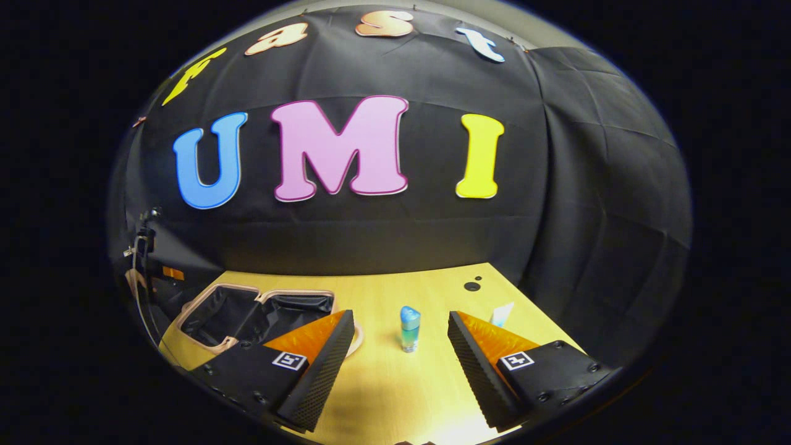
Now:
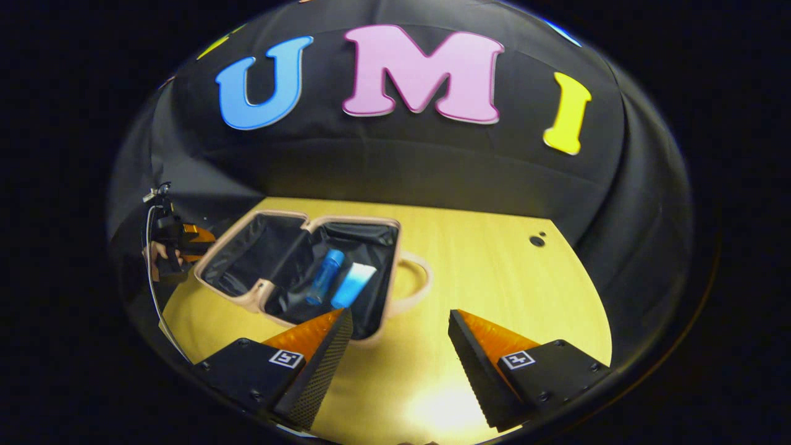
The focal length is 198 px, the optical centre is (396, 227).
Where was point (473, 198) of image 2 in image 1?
[402, 259]
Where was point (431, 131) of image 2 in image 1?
[350, 209]
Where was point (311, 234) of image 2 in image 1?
[263, 305]
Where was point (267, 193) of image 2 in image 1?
[226, 267]
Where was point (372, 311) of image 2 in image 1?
hidden
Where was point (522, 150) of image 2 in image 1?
[437, 209]
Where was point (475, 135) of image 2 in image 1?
[390, 205]
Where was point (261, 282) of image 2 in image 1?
[228, 338]
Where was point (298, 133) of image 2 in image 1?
[244, 216]
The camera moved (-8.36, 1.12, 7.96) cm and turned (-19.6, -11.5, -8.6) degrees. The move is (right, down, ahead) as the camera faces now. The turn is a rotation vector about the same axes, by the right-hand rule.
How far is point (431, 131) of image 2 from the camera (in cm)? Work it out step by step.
In image 1: (350, 209)
Lens distortion: too large to triangulate
Depth by eye: about 41.6 cm
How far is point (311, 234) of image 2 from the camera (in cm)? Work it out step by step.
In image 1: (263, 305)
Lens distortion: too large to triangulate
Depth by eye: about 44.6 cm
